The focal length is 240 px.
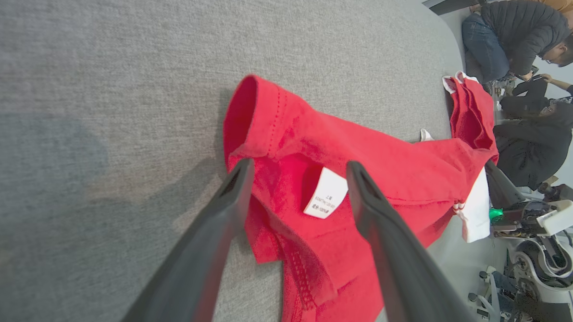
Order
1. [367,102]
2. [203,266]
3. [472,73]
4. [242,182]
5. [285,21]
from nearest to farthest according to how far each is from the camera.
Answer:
[203,266], [242,182], [285,21], [367,102], [472,73]

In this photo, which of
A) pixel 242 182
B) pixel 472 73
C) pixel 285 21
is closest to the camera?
pixel 242 182

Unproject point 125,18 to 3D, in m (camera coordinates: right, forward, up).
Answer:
(-0.070, 0.098, 0.062)

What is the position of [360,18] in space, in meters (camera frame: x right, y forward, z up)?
(0.071, 0.217, 0.138)

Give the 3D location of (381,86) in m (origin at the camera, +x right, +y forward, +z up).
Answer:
(0.097, 0.234, 0.076)

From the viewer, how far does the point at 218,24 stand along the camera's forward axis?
12.6cm

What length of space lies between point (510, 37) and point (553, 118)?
61.6 cm

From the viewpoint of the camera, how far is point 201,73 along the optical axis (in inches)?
4.68

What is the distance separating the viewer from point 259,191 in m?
0.13

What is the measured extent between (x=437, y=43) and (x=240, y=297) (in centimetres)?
44.9

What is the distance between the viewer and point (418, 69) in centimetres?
30.2

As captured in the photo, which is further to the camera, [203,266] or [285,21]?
[285,21]

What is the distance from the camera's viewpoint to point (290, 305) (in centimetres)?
15.2

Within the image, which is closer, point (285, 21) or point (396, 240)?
point (396, 240)

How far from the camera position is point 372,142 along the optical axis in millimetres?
194

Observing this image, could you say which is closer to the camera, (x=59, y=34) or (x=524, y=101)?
(x=59, y=34)

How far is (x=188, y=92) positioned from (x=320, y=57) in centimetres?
10.6

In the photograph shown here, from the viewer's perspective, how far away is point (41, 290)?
83 millimetres

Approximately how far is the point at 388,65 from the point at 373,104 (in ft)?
0.20

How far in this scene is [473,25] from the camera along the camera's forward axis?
1.48 m

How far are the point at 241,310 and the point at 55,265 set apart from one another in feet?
0.30

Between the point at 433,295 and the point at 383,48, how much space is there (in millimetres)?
249

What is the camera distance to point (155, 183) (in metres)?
0.11
